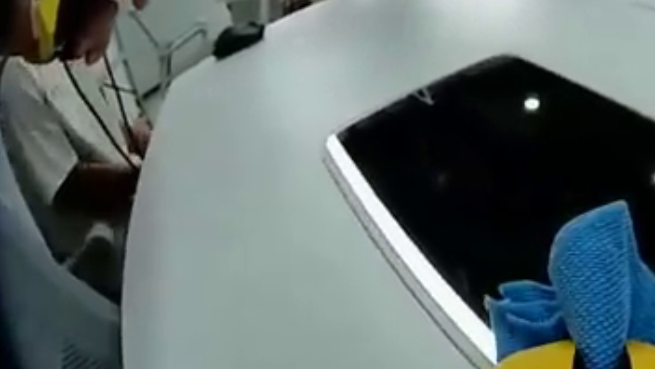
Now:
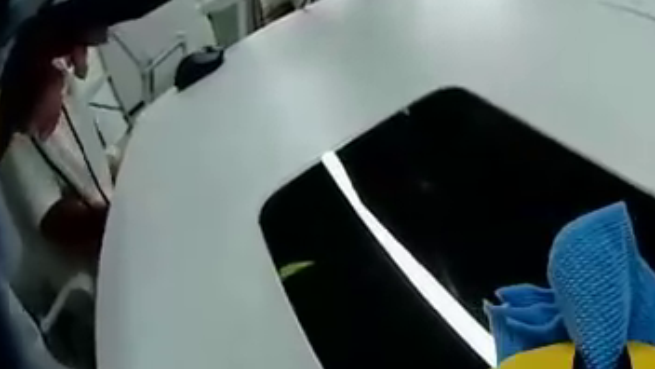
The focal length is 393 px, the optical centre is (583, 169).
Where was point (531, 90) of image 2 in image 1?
[574, 62]
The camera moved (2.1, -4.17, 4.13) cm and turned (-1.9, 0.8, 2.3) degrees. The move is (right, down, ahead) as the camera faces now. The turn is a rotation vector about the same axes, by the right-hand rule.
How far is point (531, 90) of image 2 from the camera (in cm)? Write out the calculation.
Same point in image 1: (574, 62)
Lens distortion: small
Corrected for the turn = (574, 62) rotated by (1.9, -0.8, -2.3) degrees = (564, 48)
Parallax in y = 48 − 90 = -42 px
Pixels from centre = 48 − 169 = -121 px
Depth = (focal length × move down − pixels from centre × move ahead) ÷ parallax = (393 × (-4.17) − (-121) × 4.13) ÷ (-42) = (-1638.81 − (-499.73)) ÷ (-42) = -1139.08 ÷ (-42) = 27.1 cm
